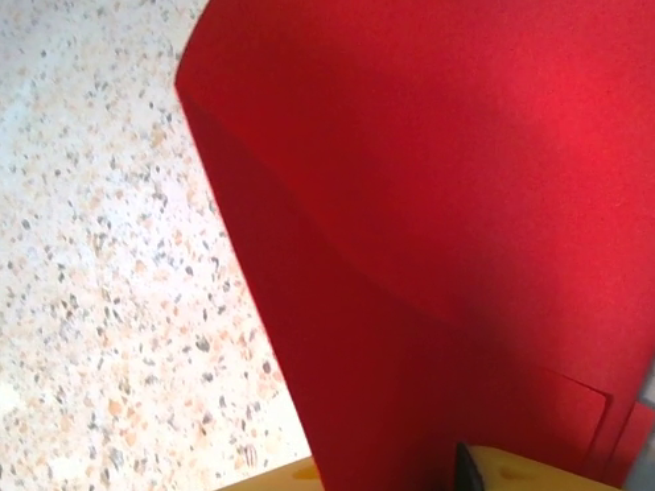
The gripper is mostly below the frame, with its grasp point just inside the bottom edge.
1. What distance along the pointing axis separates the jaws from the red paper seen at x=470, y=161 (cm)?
4.0
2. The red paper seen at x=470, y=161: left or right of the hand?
right
